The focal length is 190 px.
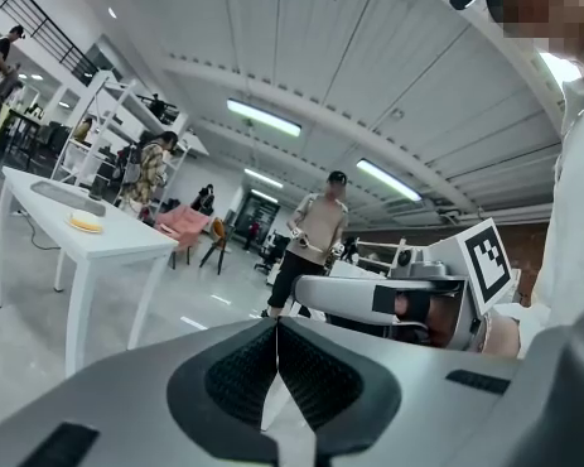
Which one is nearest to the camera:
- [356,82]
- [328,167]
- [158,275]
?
[158,275]

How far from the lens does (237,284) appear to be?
3.140 metres

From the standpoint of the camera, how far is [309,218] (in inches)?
73.65

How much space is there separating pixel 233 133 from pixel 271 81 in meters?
2.162

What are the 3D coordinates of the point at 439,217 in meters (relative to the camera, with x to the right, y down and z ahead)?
(2.746, -0.259, 3.100)

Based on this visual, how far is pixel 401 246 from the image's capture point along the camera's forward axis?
3.480 meters

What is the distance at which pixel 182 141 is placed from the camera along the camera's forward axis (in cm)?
315.3

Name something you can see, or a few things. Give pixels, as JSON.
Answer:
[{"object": "bread", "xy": [86, 224]}]

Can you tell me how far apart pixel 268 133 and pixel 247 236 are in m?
2.735

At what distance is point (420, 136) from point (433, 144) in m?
0.205

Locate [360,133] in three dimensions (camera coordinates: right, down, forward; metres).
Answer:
(0.944, -1.349, 2.341)

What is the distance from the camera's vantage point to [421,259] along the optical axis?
0.178m

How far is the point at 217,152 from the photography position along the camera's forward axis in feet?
15.924

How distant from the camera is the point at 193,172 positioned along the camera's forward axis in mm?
4789

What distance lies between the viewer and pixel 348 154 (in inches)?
126.79

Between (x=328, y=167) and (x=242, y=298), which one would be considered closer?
(x=242, y=298)

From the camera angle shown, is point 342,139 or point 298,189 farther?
point 298,189
